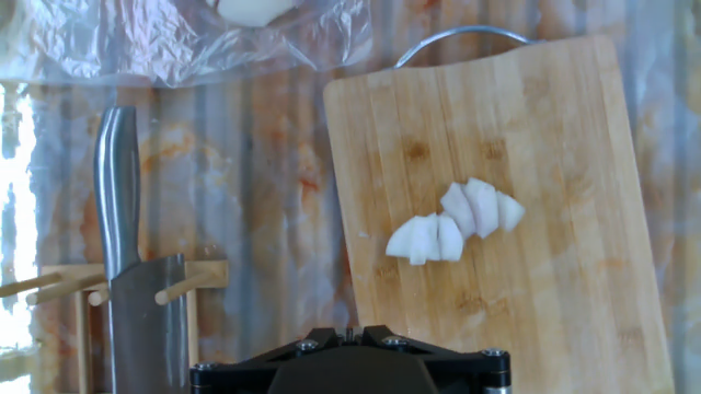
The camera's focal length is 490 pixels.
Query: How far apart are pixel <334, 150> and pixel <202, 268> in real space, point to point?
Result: 14.9 centimeters
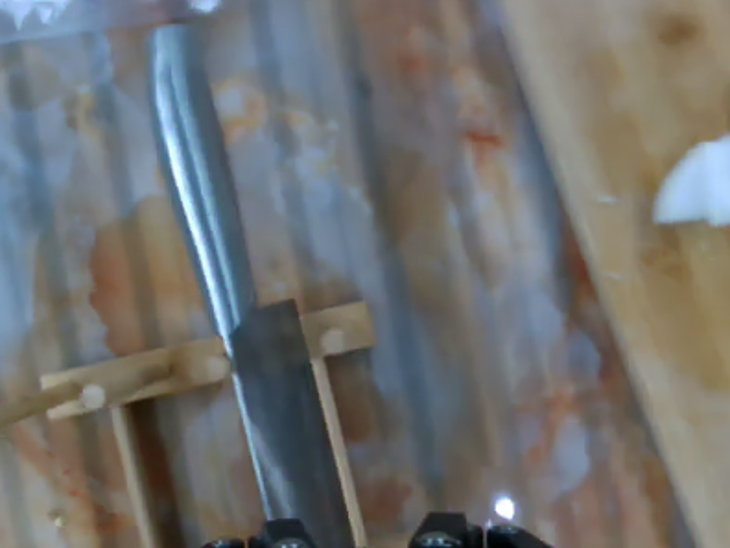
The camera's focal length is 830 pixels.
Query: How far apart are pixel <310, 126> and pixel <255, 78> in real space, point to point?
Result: 3.5 centimeters
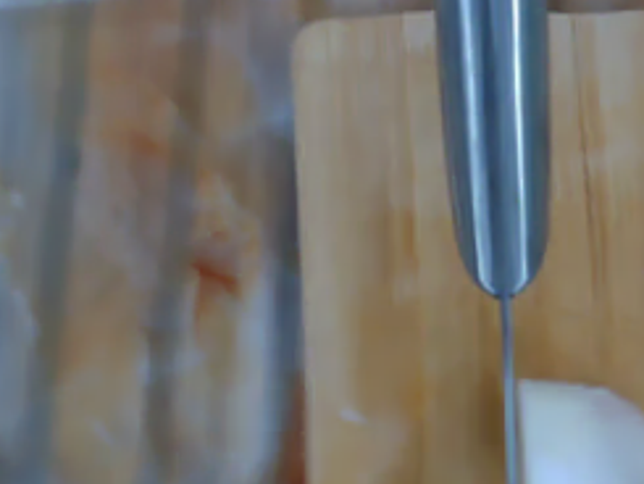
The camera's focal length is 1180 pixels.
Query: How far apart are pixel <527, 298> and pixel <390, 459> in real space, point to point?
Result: 6.8 centimeters
